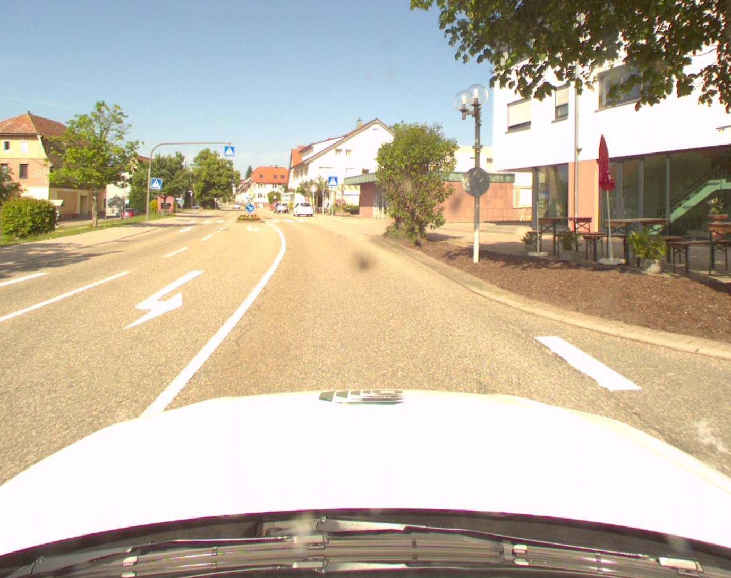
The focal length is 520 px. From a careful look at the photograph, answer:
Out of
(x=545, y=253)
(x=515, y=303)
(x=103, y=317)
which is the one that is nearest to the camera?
(x=103, y=317)

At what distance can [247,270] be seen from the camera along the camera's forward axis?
1093 centimetres

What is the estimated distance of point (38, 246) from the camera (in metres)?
16.2

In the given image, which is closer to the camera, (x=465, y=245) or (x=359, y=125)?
(x=465, y=245)

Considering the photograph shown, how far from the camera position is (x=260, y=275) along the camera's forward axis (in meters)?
10.2

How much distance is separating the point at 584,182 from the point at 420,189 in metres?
6.46

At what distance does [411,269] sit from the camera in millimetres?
11169

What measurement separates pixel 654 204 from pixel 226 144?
98.0ft

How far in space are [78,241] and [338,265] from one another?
11.9 m

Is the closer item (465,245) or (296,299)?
(296,299)

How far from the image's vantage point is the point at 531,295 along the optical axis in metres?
7.79

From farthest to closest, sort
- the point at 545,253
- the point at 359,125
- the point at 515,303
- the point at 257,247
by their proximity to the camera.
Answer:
the point at 359,125, the point at 257,247, the point at 545,253, the point at 515,303

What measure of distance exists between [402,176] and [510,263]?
596cm

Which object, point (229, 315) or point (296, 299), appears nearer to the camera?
point (229, 315)

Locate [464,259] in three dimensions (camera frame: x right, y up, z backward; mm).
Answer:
(2186, 679, -11531)

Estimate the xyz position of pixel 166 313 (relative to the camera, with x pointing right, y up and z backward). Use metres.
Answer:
(-2.66, -0.29, -6.97)

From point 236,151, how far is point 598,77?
35.2 meters

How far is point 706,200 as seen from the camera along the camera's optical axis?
19.9 meters

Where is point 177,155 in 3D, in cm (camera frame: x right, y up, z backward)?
(-1846, 1281, -4854)

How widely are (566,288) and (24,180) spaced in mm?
71099

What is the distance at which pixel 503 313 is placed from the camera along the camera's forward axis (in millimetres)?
6899

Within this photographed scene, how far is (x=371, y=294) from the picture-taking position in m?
8.29

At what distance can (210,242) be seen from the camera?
60.1 feet
